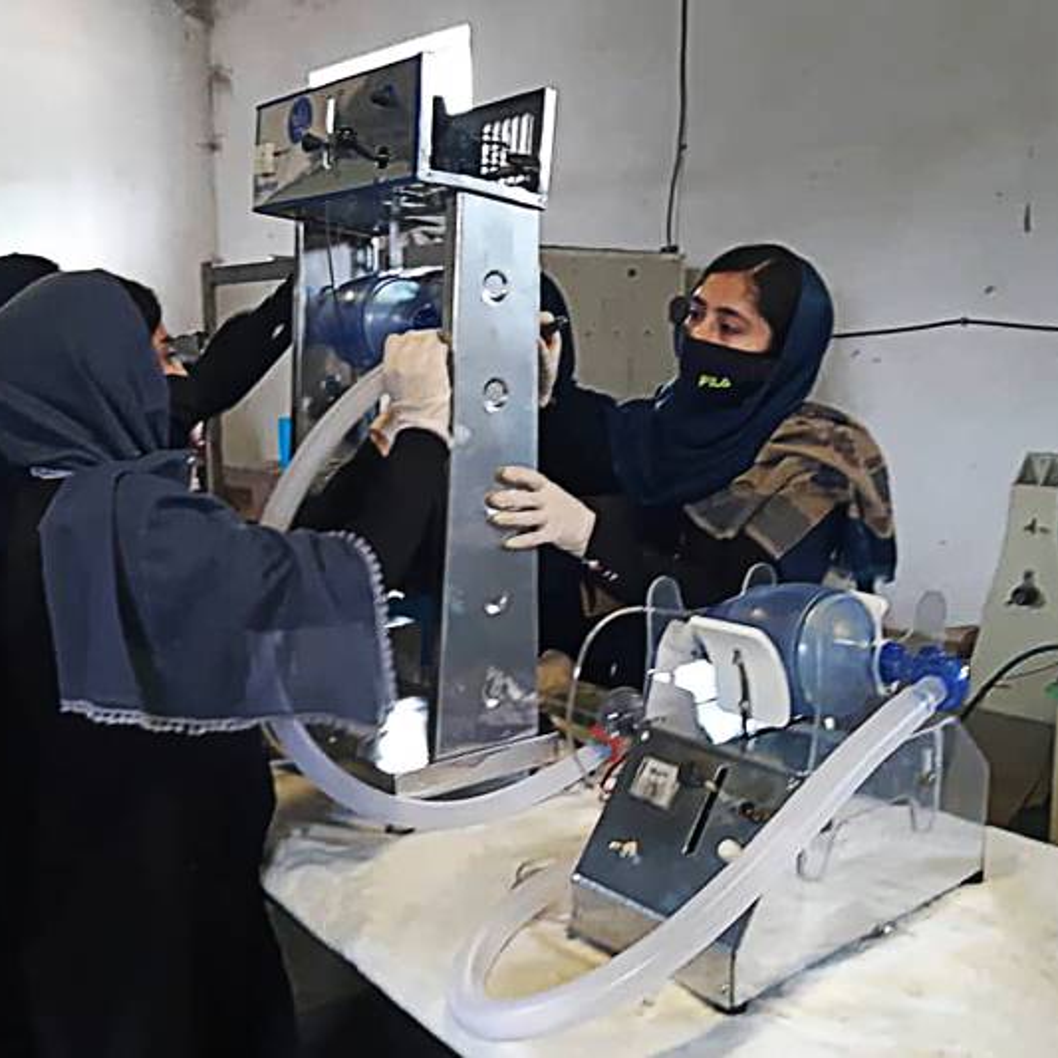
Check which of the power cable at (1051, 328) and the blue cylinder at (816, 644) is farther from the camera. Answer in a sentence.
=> Of the power cable at (1051, 328) and the blue cylinder at (816, 644), the one farther from the camera is the power cable.
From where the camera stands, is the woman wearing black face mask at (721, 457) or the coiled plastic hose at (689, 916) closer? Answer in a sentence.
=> Looking at the woman wearing black face mask at (721, 457) and the coiled plastic hose at (689, 916), what sits nearer the lens is the coiled plastic hose.
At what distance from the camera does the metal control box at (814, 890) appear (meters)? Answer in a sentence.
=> Measured from the camera, the metal control box at (814, 890) is 1.90 metres away.
